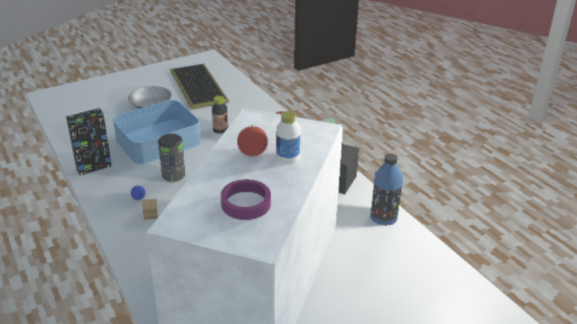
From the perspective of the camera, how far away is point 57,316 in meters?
2.381

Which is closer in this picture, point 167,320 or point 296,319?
point 167,320

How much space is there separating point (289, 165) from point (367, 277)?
34.1 centimetres

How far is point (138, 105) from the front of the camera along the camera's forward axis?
6.660 ft

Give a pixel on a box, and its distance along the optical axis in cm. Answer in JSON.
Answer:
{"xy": [88, 140], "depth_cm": 172.2}

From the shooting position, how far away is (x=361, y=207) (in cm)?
167.0

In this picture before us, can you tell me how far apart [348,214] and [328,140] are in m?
0.317

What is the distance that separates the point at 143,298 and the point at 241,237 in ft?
1.284

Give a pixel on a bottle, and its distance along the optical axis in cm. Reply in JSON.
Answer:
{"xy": [219, 115], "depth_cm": 192.0}

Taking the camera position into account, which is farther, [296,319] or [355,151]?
[355,151]

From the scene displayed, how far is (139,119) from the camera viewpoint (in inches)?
76.74

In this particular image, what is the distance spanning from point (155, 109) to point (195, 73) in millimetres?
345

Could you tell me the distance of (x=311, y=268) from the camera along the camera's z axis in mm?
1401

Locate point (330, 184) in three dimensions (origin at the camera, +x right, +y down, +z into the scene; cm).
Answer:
(9.4, 5.0, 143.8)

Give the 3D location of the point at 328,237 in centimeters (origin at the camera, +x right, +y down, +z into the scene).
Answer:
(9.4, 18.0, 153.6)

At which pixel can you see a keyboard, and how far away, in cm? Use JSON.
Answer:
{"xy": [197, 85], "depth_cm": 218.7}

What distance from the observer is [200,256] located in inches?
44.08

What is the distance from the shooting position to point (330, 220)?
60.04 inches

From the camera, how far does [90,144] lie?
1730 millimetres

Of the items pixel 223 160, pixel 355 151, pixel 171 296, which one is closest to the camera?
pixel 171 296
